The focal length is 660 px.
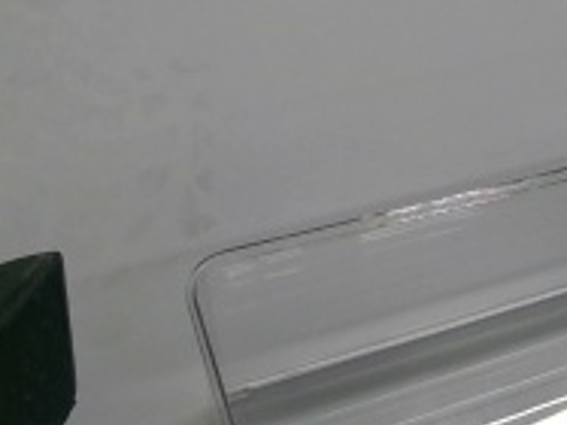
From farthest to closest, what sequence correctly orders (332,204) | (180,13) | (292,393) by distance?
(180,13), (332,204), (292,393)

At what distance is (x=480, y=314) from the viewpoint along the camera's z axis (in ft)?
0.77

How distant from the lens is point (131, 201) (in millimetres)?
262

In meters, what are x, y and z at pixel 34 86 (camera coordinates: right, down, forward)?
(-0.112, -0.057, 0.300)

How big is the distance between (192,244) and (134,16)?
5.64 inches

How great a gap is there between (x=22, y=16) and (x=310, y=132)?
15.8cm

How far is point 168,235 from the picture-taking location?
253mm

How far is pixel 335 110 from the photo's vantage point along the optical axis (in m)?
0.30

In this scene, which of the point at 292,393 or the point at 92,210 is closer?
the point at 292,393

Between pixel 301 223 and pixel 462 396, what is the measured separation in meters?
0.09

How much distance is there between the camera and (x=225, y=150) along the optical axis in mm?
281

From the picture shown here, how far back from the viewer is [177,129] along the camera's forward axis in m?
0.29

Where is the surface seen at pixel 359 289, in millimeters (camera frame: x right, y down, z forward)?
(28, 28, 240)

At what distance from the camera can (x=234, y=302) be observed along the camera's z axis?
235 millimetres

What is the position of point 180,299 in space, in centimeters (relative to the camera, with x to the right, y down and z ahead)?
(-3.7, 3.1, 23.6)

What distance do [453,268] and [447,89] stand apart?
0.10m

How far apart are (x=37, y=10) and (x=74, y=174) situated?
113mm

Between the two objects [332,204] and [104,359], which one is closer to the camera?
[104,359]

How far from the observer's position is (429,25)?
13.40 inches

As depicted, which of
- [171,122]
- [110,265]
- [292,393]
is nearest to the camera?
[292,393]

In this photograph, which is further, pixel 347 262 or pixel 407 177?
pixel 407 177

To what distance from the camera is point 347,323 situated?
0.23 meters

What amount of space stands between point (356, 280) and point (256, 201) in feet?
0.17
